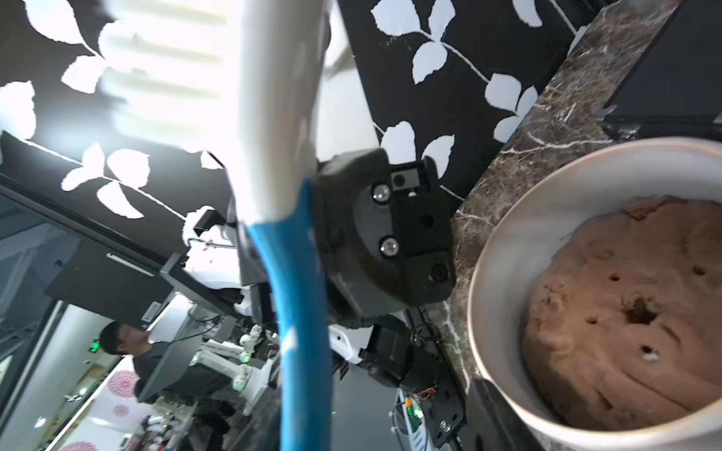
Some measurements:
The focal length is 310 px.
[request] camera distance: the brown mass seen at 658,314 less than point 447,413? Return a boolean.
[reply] true
